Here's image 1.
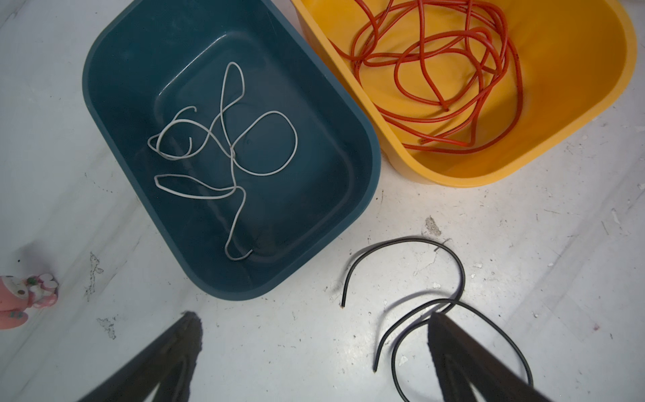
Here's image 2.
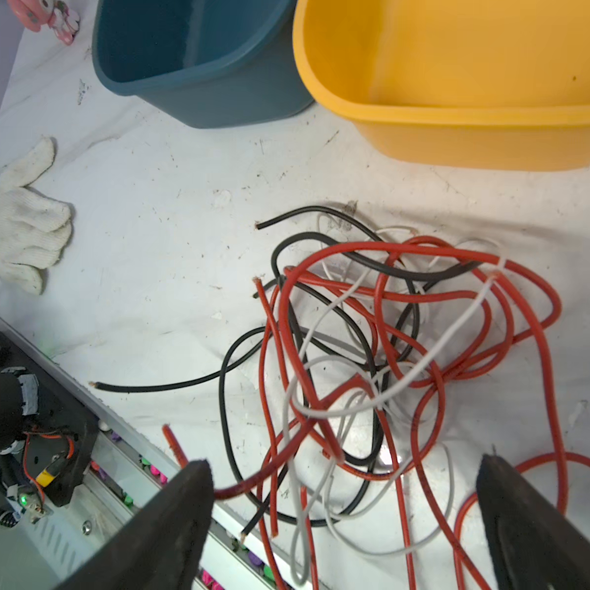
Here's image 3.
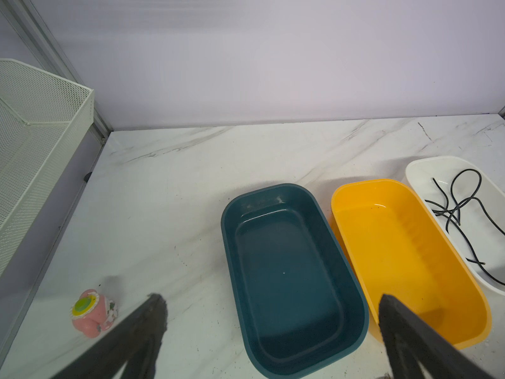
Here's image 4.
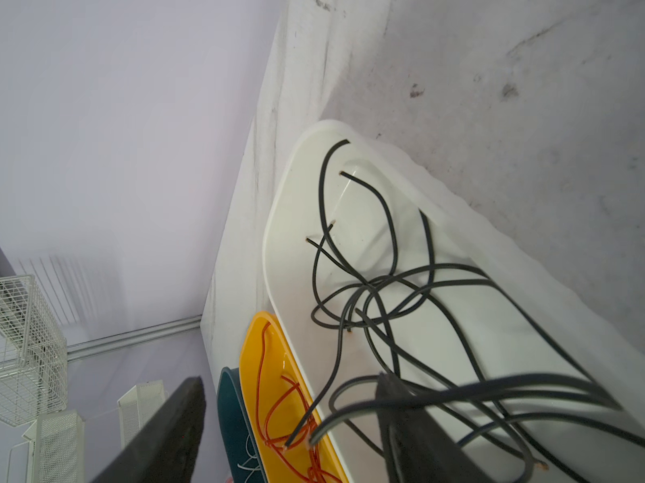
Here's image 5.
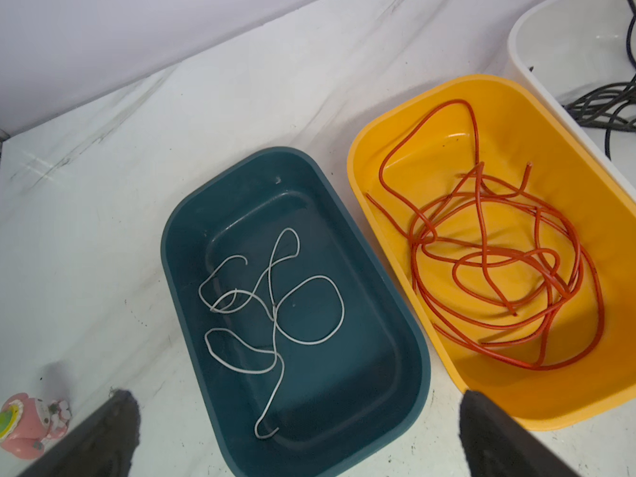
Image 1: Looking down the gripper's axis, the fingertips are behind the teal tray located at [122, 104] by sixteen centimetres.
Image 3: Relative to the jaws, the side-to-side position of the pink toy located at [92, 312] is twenty-three centimetres left.
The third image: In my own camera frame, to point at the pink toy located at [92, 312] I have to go down.
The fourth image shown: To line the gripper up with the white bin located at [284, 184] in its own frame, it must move two centimetres up.
